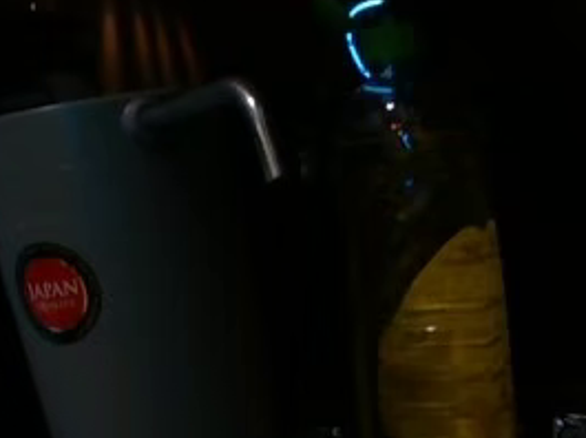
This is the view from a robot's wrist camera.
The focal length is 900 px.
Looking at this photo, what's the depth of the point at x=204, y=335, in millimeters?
About 415 millimeters

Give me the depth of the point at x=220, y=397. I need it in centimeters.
About 42.0 centimeters

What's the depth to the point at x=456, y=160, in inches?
About 16.5 inches

